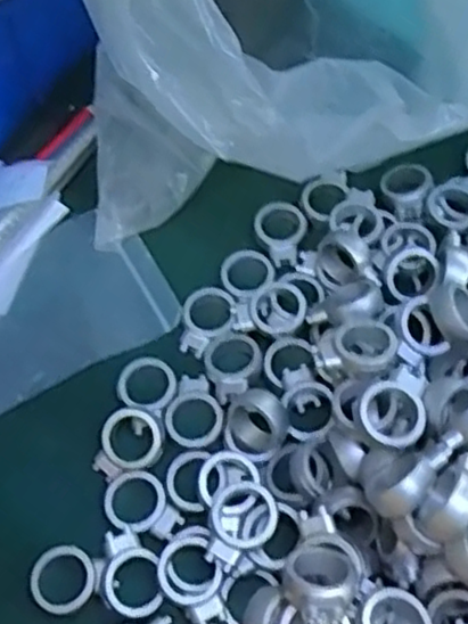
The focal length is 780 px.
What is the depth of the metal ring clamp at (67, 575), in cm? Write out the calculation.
Edges: (63, 545), (63, 617)
True span ~ 2.9 cm
Apparent span = 617 - 545 = 72 px
Distance = focal length * true span / apparent span = 780 * 2.9 / 72 = 31.4 cm
